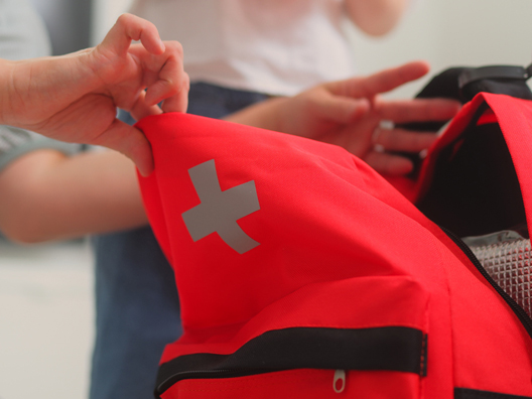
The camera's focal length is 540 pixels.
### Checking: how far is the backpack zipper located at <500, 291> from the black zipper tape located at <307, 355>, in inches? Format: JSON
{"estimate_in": 7.2}

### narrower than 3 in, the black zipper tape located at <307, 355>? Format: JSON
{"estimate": true}

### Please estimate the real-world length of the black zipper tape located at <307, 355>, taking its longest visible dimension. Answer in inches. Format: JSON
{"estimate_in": 8.9}

